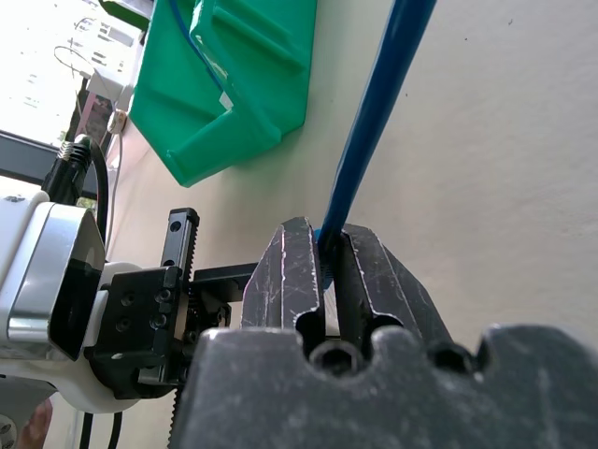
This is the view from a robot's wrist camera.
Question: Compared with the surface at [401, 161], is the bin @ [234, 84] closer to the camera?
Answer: No

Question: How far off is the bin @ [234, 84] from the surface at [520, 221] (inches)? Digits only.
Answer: 5

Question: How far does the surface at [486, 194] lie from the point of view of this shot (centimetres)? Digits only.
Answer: 13

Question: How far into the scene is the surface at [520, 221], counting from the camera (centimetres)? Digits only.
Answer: 11

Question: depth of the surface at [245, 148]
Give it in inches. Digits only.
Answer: 8

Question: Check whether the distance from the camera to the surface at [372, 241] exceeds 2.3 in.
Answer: Yes

